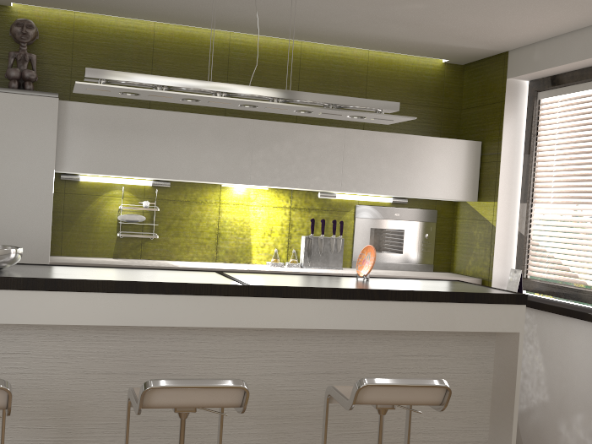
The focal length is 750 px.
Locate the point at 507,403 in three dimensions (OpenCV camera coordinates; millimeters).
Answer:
(1094, 941, 3915)

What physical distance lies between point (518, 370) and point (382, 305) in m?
0.84

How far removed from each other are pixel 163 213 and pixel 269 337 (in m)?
1.73

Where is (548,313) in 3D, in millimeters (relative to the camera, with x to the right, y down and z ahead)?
(1549, 564, 4671)

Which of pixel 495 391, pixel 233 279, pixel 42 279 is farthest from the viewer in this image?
pixel 495 391

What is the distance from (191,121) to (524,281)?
249 cm

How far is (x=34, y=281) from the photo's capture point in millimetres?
3083

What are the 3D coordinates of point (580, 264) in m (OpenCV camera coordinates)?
(1.76, 0.26, 4.71)

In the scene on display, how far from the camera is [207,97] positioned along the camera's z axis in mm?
3487

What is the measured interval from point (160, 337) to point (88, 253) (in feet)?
5.42

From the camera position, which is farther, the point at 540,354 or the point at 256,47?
the point at 256,47

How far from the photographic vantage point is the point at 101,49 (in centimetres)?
489

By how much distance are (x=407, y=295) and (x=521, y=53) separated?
7.50 ft

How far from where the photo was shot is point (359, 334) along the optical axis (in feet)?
12.5

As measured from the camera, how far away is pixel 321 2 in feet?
13.9

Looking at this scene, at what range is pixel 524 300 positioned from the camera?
385 centimetres

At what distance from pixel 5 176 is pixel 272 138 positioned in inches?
66.5

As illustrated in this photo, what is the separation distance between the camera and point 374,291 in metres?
3.58

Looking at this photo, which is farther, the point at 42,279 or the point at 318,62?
the point at 318,62

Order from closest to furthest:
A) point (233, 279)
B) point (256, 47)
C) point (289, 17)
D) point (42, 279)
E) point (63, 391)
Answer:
1. point (42, 279)
2. point (63, 391)
3. point (233, 279)
4. point (289, 17)
5. point (256, 47)

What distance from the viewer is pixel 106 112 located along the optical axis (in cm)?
459

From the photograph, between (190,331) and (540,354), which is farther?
(540,354)

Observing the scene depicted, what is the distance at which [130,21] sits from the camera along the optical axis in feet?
16.2
